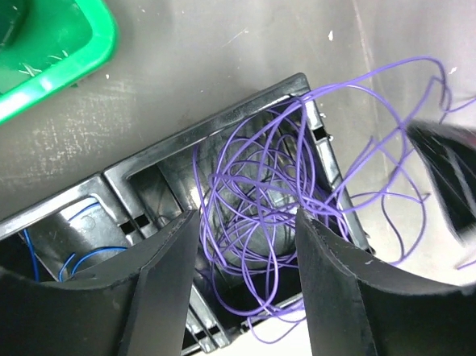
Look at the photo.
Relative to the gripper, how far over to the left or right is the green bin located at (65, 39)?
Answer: 12 centimeters to the left.
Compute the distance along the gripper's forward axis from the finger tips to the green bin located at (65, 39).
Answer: Around 13 centimeters.
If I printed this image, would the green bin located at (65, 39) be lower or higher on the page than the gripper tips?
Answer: Higher.
